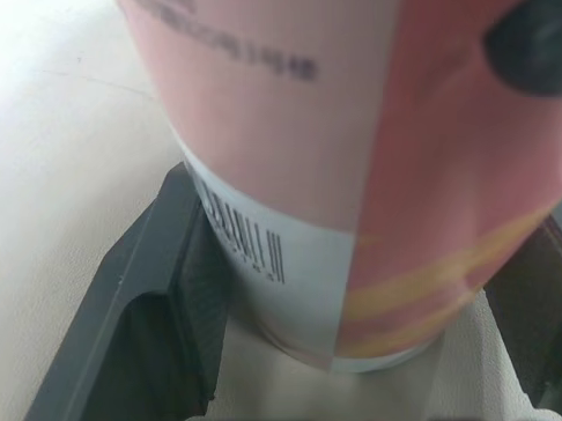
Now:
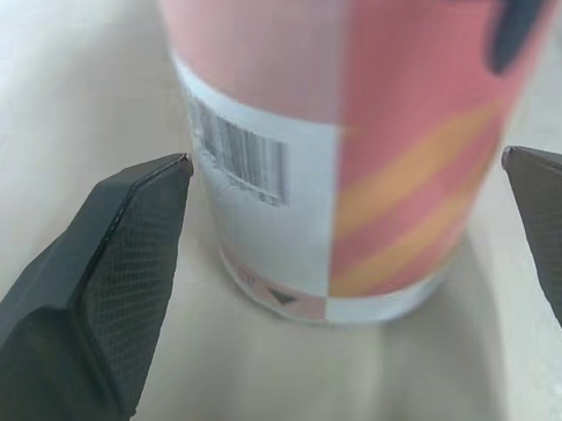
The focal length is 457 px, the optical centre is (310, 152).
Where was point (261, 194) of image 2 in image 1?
moved
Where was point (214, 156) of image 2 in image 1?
moved
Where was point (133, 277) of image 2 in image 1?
on the gripper
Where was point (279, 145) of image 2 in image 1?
moved
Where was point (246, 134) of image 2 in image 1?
moved
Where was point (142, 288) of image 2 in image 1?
on the gripper
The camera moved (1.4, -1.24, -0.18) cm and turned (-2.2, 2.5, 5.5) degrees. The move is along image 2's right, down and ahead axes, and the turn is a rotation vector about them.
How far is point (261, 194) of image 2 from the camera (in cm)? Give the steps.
Same point in image 1: it moved, so can't triangulate
Depth ≈ 7.0 cm
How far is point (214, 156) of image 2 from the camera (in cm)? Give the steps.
Same point in image 1: it moved, so can't triangulate
Depth ≈ 7.2 cm
